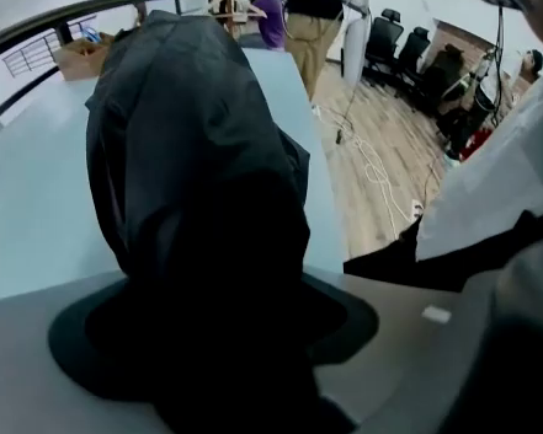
[request] What's farther from the viewpoint: the spot at (x=275, y=43) or the spot at (x=314, y=181)?
[reply] I'd go with the spot at (x=275, y=43).
[request] Which lies at the greater depth: the spot at (x=73, y=97) or the spot at (x=382, y=118)?
[reply] That's the spot at (x=382, y=118).
[request] What's the distance from my viewpoint to the spot at (x=95, y=76)?
[reply] The depth is 280 mm.
